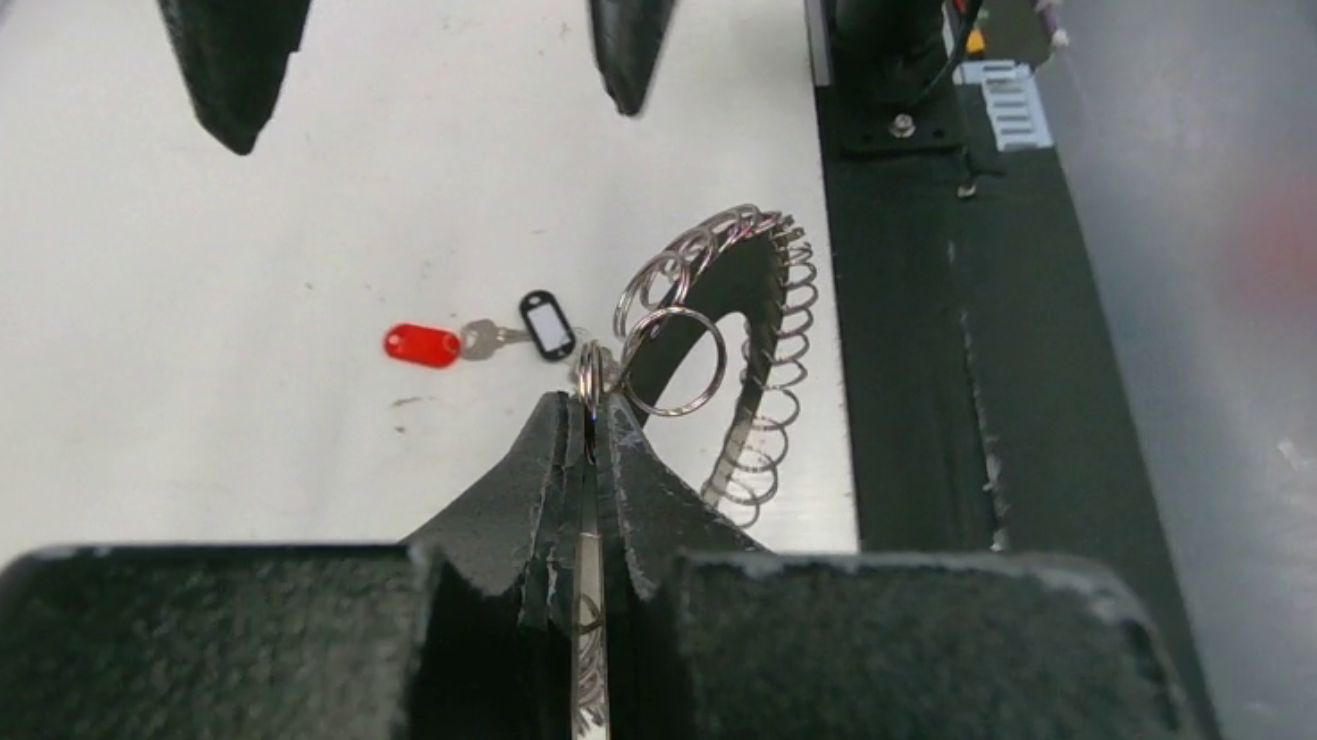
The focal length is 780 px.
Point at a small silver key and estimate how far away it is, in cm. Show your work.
Pixel: (481, 336)
Edge pixels: (461, 340), (528, 340)
Size in pixels = 528 - 461 = 67 px
Real size: about 3.7 cm
Distance from the camera = focal length * real size / size in pixels = 780 * 3.7 / 67 = 43.1 cm
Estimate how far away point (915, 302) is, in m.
0.390
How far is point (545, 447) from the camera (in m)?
0.112
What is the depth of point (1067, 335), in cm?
37.0
